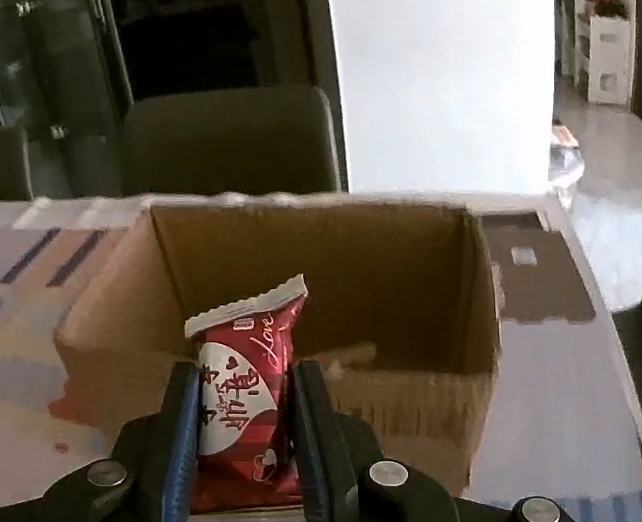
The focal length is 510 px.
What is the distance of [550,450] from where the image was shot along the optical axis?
333 millimetres

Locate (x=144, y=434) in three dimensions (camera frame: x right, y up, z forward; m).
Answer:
(-0.032, -0.033, 0.089)

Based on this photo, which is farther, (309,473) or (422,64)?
(422,64)

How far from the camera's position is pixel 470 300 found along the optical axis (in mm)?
323

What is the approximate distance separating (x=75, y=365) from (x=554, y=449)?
12.94 inches

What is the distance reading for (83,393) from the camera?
27.2 centimetres

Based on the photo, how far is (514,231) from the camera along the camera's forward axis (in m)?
0.57

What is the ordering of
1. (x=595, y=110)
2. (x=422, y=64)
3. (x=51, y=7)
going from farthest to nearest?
(x=595, y=110)
(x=51, y=7)
(x=422, y=64)

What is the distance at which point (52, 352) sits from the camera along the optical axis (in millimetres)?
462

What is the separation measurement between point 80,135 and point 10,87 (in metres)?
0.38

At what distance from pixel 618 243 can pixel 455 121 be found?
951 millimetres

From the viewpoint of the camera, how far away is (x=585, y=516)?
11.14 inches

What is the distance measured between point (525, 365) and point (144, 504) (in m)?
0.40

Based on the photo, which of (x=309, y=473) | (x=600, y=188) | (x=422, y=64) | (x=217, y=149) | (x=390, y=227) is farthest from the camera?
(x=600, y=188)

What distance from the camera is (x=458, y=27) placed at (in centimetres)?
120.6

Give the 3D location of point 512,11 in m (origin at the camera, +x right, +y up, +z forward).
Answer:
(0.517, 0.630, 1.153)

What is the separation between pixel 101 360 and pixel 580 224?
2.04 metres

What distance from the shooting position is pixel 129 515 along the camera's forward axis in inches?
2.69

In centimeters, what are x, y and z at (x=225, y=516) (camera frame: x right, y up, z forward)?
(-1.9, -5.5, 10.0)

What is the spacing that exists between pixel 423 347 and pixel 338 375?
185mm

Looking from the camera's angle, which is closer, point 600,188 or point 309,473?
point 309,473

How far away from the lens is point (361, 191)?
60.13 inches

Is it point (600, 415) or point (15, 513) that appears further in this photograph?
point (600, 415)
